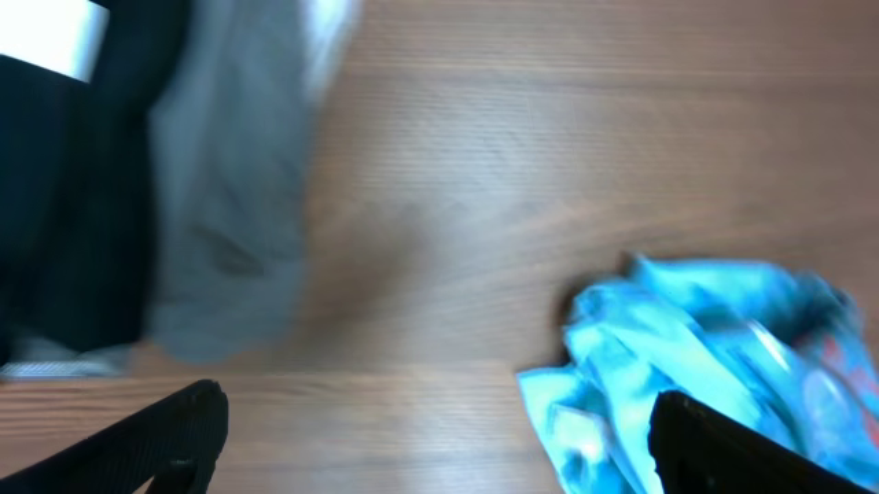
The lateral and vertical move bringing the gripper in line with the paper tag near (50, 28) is 5.0 inches left and 2.9 inches up.
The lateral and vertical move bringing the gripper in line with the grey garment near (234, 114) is 3.9 inches left and 1.4 inches up.
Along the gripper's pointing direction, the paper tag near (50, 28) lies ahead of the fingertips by 3.5 inches.
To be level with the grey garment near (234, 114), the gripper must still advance 5.8 inches.
